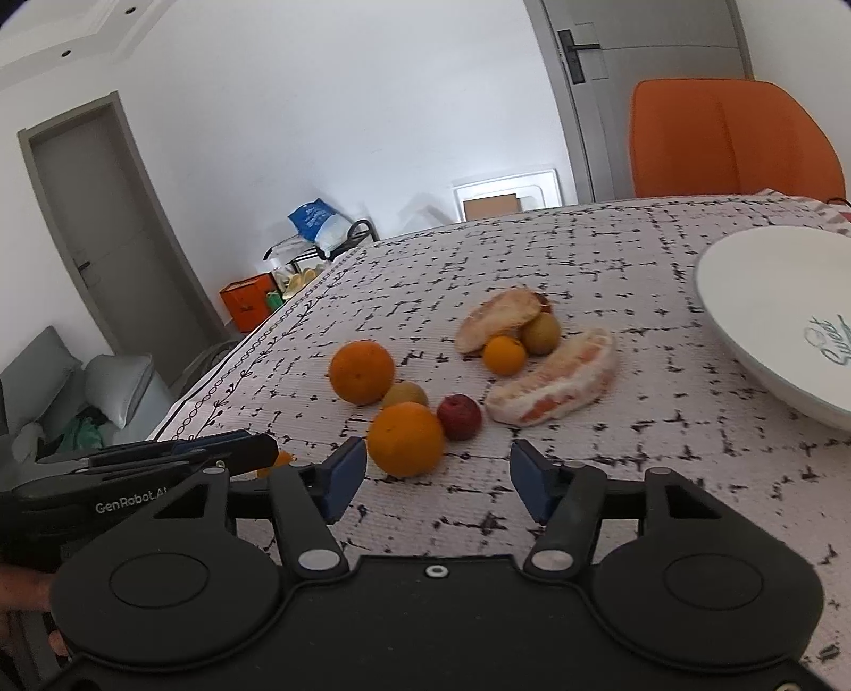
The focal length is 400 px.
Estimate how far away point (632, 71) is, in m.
1.11
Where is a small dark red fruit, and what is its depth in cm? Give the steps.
Location: (459, 413)
Endpoints: (451, 395), (469, 438)
Size in pixels = √((469 - 451)² + (438 - 395)²) = 47 px
Actual size ≈ 2.5 cm
Distance = focal length · actual size / size in pixels = 400 · 2.5 / 47 = 21.3 cm
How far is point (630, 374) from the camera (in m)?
0.20
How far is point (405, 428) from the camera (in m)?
0.18
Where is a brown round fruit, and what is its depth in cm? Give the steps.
Location: (542, 334)
Endpoints: (526, 348), (559, 323)
Size in pixels = √((559 - 526)² + (348 - 323)²) = 41 px
Actual size ≈ 2.6 cm
Distance = focal length · actual size / size in pixels = 400 · 2.6 / 41 = 25.4 cm
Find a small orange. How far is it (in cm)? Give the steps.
Location: (361, 370)
Endpoints: (343, 399), (379, 345)
Size in pixels = √((379 - 343)² + (399 - 345)²) = 65 px
Actual size ≈ 4.2 cm
Distance = focal length · actual size / size in pixels = 400 · 4.2 / 65 = 25.8 cm
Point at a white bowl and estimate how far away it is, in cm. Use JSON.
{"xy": [772, 288], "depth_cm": 19.7}
